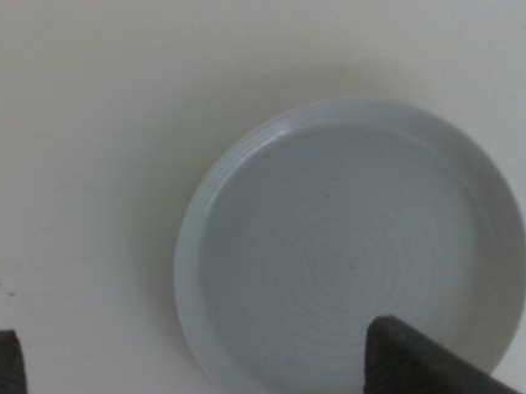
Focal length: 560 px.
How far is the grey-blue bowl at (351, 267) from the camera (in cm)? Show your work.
Real size ≈ 17.6 cm
Edge pixels: (192, 351), (503, 178)
Size in pixels = √((503 − 192)² + (351 − 178)²) = 356 px
Depth = focal length × real size / size in pixels = 560 × 17.6 / 356 = 27.7 cm
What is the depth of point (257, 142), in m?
0.293
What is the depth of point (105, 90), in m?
0.300
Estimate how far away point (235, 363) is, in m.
0.281
